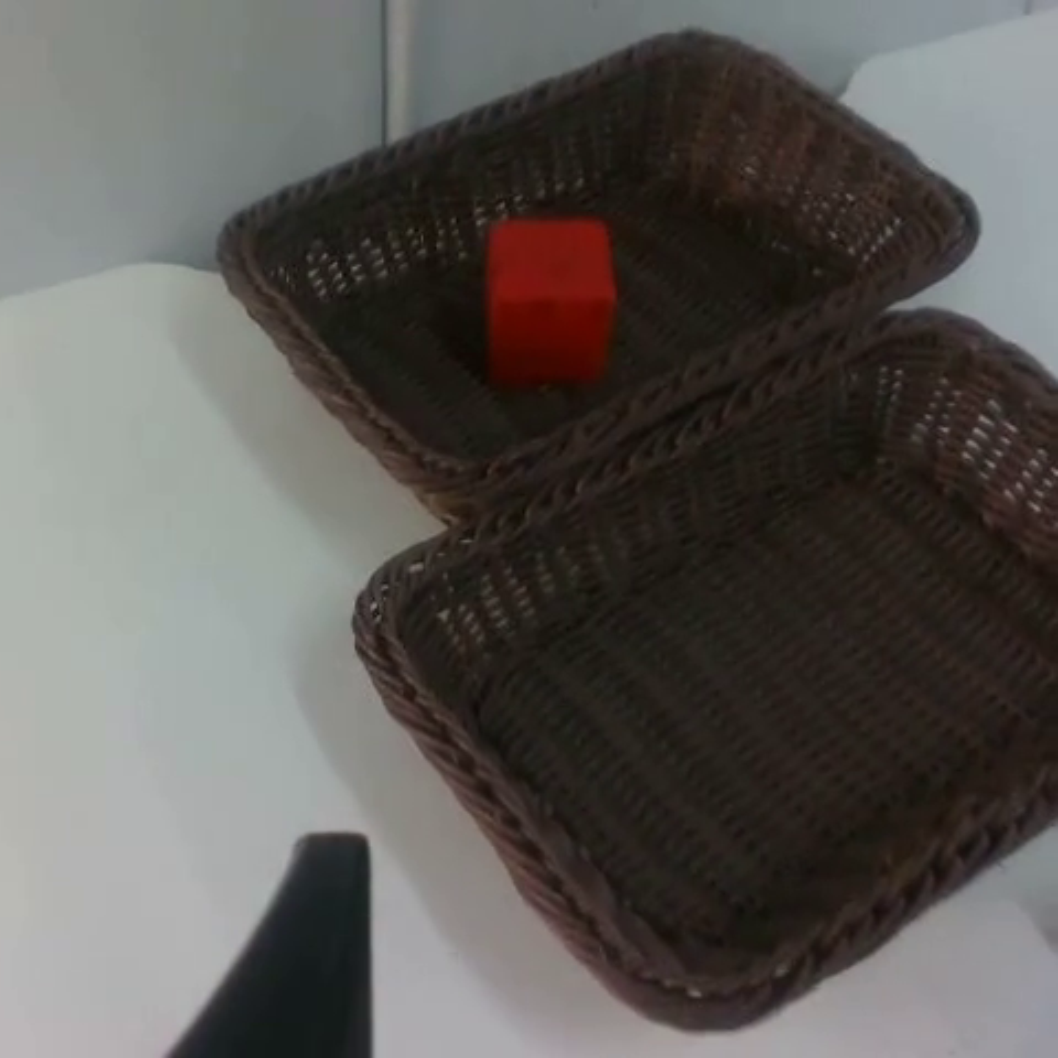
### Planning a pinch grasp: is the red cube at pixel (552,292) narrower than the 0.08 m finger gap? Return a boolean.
True

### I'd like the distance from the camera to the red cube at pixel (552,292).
About 0.551 m

